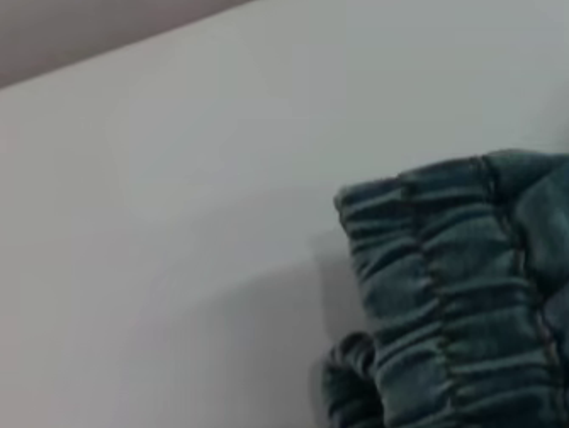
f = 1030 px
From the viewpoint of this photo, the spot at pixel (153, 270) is 322 mm away.
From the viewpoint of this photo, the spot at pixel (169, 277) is 320 mm away.
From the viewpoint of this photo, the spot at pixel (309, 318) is 309 mm away.
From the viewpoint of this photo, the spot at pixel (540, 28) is 384 mm away.
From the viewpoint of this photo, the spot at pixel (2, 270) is 323 mm away.
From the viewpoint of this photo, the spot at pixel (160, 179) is 344 mm away.
